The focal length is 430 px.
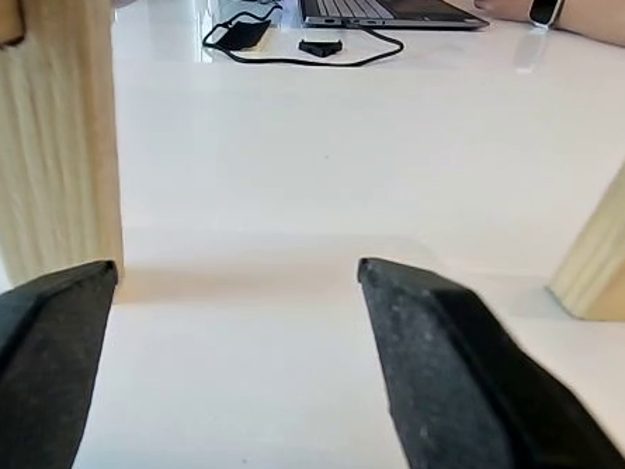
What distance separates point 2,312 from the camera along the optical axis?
0.062 meters

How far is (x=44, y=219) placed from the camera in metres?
0.124

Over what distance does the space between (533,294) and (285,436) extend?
11.4 cm

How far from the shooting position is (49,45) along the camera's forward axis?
0.317ft

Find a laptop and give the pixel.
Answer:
(374,7)

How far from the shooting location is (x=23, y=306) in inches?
2.49

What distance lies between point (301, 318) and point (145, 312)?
0.179 feet

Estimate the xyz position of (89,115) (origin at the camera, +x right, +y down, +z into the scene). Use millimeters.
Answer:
(-59, -32, 107)

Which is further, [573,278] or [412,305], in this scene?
[573,278]

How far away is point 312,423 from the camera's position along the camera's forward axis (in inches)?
4.65

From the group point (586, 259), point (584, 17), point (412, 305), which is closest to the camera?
point (412, 305)

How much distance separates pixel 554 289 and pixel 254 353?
0.118m

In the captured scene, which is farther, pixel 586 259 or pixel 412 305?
pixel 586 259

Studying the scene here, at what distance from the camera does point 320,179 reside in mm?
232

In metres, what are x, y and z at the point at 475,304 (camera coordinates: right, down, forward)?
(0.026, 0.011, 0.073)

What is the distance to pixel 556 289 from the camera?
0.578 feet

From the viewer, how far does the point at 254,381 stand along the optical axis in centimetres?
12.6
